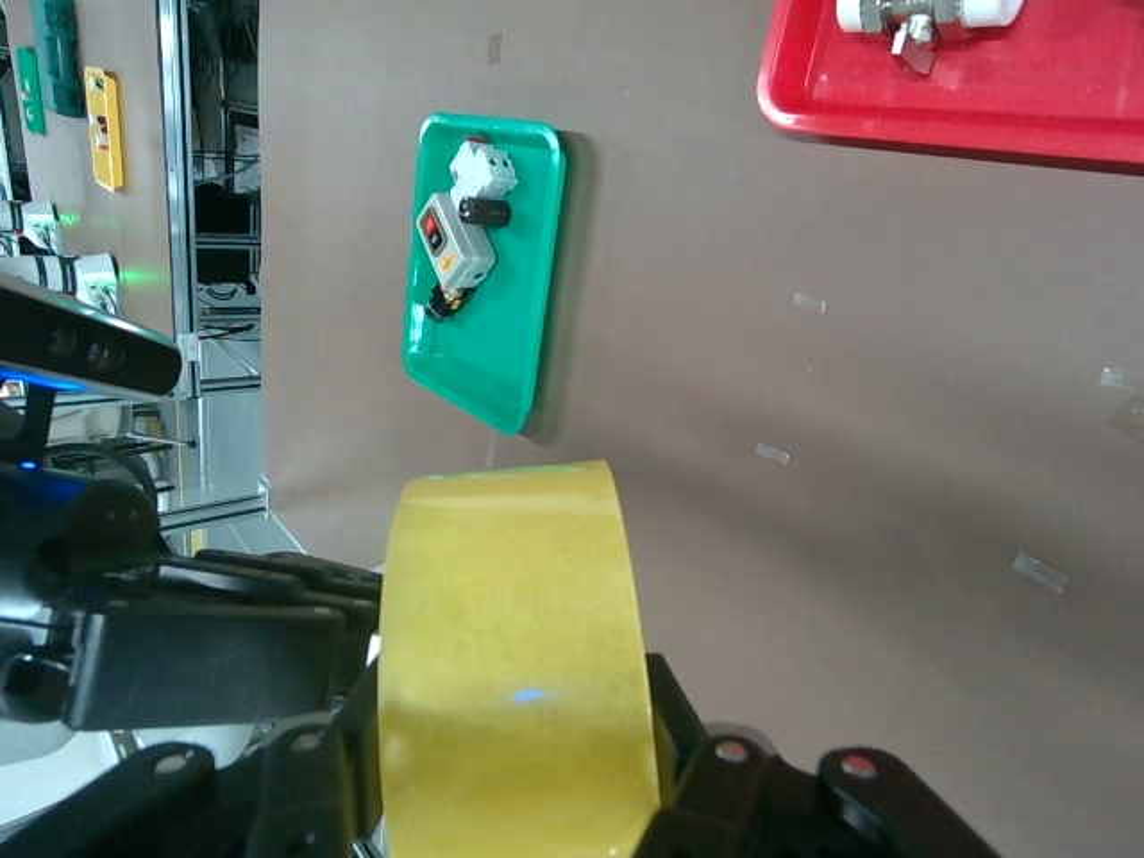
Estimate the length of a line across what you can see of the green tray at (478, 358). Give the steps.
Real span ≈ 33.3 cm
Edges: (460, 407), (497, 118)
Span in the image = √((497 − 460)² + (407 − 118)²) = 291 px
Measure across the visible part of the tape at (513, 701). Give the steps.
Real span ≈ 4.5 cm
Edges: (382, 678), (644, 656)
Span in the image = √((644 − 382)² + (678 − 656)²) = 263 px
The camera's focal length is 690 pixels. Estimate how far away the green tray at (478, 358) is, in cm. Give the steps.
Distance from the camera = focal length × real span / span in the image = 690 × 33.3 / 291 = 79.0 cm
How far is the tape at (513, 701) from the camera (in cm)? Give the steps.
Distance from the camera = focal length × real span / span in the image = 690 × 4.5 / 263 = 11.8 cm
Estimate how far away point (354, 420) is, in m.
1.143
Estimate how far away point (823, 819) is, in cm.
10.4
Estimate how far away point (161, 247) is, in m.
1.885
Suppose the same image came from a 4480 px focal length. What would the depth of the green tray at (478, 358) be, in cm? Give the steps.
Distance from the camera = focal length × real span / span in the image = 4480 × 33.3 / 291 = 512.7 cm
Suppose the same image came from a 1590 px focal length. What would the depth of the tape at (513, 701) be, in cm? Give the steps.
Distance from the camera = focal length × real span / span in the image = 1590 × 4.5 / 263 = 27.2 cm
